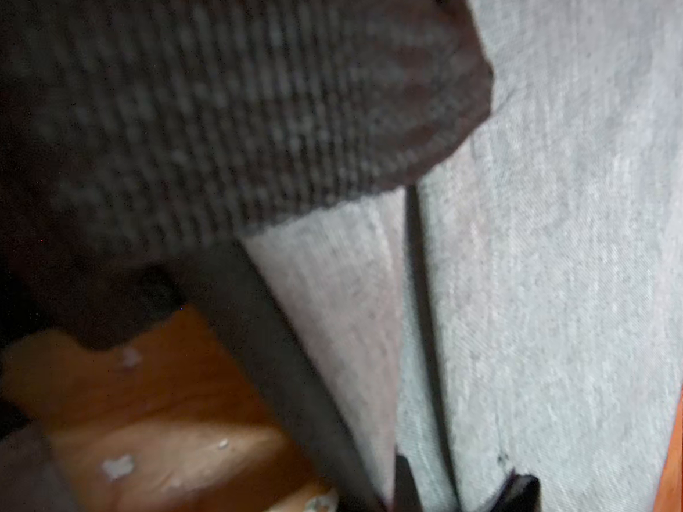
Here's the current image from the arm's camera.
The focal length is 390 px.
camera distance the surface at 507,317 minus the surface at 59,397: 2 in
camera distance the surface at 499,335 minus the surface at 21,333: 2 in
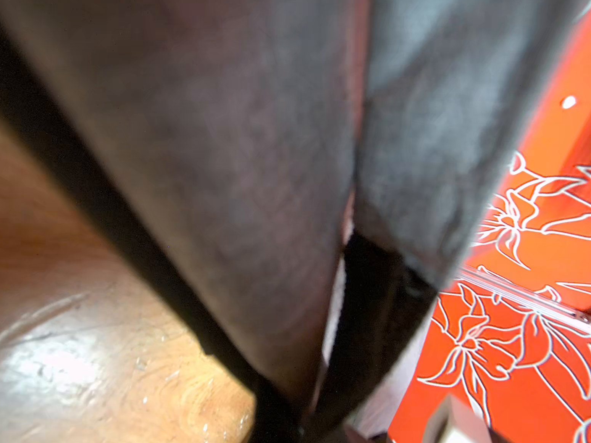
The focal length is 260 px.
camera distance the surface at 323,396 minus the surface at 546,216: -20 in
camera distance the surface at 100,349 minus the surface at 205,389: -2 in
